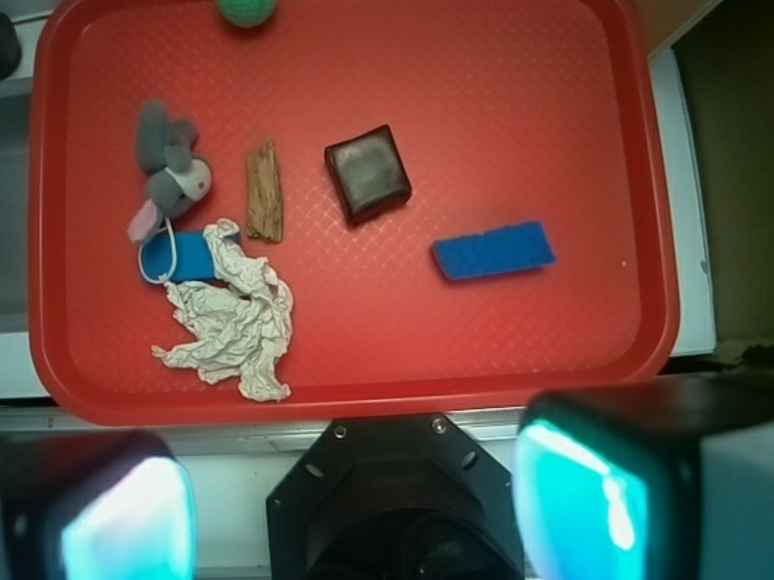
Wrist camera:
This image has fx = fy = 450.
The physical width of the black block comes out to forty-five millimetres.
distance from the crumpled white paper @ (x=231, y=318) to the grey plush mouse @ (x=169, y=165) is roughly one hundred two millimetres
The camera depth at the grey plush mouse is two hundred seventy-six millimetres.
